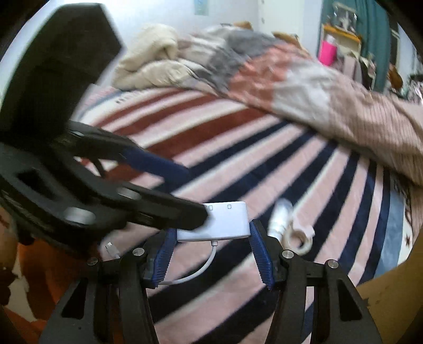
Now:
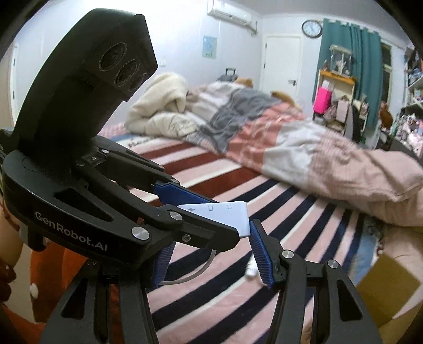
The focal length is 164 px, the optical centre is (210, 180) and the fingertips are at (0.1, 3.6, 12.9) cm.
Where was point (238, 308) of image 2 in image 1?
[259, 292]
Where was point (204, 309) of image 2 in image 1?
[210, 296]
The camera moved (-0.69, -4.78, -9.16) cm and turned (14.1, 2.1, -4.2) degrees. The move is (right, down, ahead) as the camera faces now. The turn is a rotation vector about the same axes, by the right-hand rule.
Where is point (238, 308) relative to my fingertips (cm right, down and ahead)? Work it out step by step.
In image 1: (259, 292)
Lens distortion: too large to triangulate
Depth by eye ≈ 20.5 cm
Right of the camera ≈ 4.5 cm
Down from the camera ≈ 21.0 cm
Offset = (right, down, depth) - fingertips = (4.5, 21.0, 20.5) - (0.1, 3.6, 12.9) = (4.4, 17.4, 7.6) cm
Would closing now pinch that exact spot? no
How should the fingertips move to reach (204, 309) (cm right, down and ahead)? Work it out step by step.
In image 1: (210, 296)
Lens distortion: too large to triangulate
Depth by eye ≈ 20.4 cm
Right of the camera ≈ -1.0 cm
Down from the camera ≈ 20.8 cm
Offset = (right, down, depth) - fingertips = (-1.0, 20.8, 20.4) - (0.1, 3.6, 12.9) = (-1.1, 17.2, 7.5) cm
Would closing now pinch that exact spot? no
